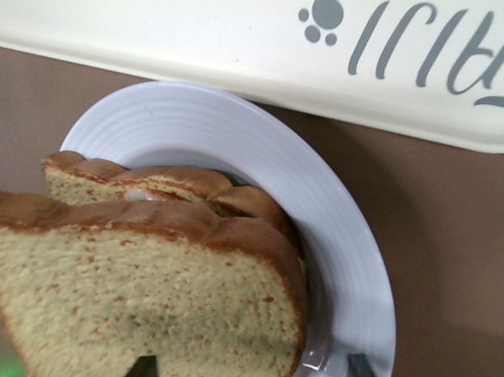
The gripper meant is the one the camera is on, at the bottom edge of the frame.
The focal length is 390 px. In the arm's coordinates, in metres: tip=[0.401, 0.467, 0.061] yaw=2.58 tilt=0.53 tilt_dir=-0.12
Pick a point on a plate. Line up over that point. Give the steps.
Plate: pixel (151, 123)
Where the gripper would land: (253, 366)
Error right in the picture ≈ -0.068 m
Error up in the picture ≈ 0.095 m
Picture right, in the arm's axes = (cos(yaw), sin(yaw)) = (cos(2.58), sin(2.58)) = (-0.846, 0.533)
Picture up, in the arm's axes = (-sin(yaw), cos(yaw)) = (-0.533, -0.846)
Move = error right × picture right + error up × picture up = -0.068 × (-0.846, 0.533) + 0.095 × (-0.533, -0.846) = (0.007, -0.117) m
Goal = tip + move = (0.401, 0.467) + (0.007, -0.117) = (0.408, 0.350) m
Length of the move = √(0.007² + (-0.117)²) = 0.117 m
Lined up already (within 0.02 m)? 0.117 ≥ 0.02, so no
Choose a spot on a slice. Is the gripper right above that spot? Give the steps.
Slice: pixel (95, 287)
Where the gripper would land: (253, 366)
Error right in the picture ≈ -0.058 m
Error up in the picture ≈ 0.036 m
Picture right, in the arm's axes = (cos(yaw), sin(yaw)) = (cos(2.58), sin(2.58)) = (-0.846, 0.533)
Picture up, in the arm's axes = (-sin(yaw), cos(yaw)) = (-0.533, -0.846)
Move = error right × picture right + error up × picture up = -0.058 × (-0.846, 0.533) + 0.036 × (-0.533, -0.846) = (0.030, -0.061) m
Goal = tip + move = (0.401, 0.467) + (0.030, -0.061) = (0.431, 0.406) m
Length of the move = √(0.030² + (-0.061)²) = 0.068 m
Lined up (within 0.02 m)? 0.068 ≥ 0.02, so no
